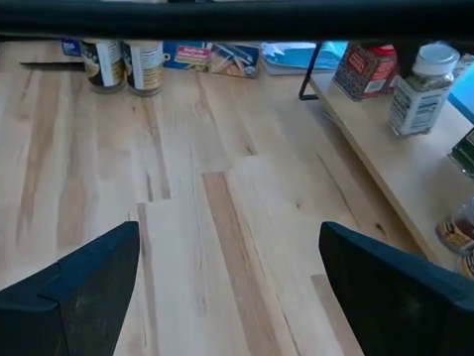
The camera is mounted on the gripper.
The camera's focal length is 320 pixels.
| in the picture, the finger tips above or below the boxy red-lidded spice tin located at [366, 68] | below |
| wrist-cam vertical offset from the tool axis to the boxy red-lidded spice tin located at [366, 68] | 46 mm up |
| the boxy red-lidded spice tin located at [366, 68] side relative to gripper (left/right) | right |
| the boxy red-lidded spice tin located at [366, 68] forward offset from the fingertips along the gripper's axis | 376 mm |
